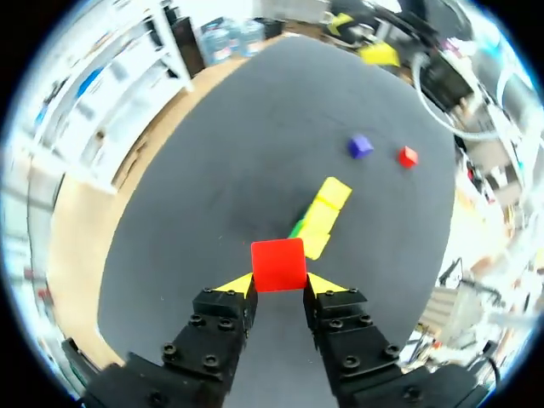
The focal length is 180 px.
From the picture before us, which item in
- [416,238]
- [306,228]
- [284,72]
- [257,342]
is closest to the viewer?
[306,228]

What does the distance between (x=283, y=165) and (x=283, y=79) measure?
24.9 cm

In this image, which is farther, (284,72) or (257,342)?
(284,72)

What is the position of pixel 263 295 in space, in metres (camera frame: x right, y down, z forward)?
(-0.015, 0.144, 0.258)

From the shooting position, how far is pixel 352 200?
29.0 centimetres

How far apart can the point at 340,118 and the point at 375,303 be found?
0.374 m

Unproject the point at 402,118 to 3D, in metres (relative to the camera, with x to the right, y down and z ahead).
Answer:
(0.336, -0.226, 0.336)

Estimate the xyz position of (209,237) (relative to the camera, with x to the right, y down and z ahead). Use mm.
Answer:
(-105, 55, 282)

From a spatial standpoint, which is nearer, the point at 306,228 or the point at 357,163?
the point at 306,228

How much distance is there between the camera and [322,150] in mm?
314

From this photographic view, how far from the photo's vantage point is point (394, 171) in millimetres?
301

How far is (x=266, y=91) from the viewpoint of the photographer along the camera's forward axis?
35.6cm

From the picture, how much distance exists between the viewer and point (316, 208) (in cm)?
19.9

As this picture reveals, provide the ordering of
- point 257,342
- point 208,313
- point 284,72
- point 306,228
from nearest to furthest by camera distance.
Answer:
1. point 208,313
2. point 306,228
3. point 257,342
4. point 284,72

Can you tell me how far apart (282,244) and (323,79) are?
0.451 m

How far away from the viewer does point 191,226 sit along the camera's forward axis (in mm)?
286

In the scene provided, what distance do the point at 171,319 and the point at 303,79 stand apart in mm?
602

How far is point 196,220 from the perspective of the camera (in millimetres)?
289

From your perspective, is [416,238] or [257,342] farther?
[416,238]

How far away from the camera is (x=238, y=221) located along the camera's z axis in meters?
0.287

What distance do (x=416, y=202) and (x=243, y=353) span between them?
44.5 centimetres

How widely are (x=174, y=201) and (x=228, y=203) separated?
109 mm

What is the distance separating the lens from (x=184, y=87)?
50.47 inches
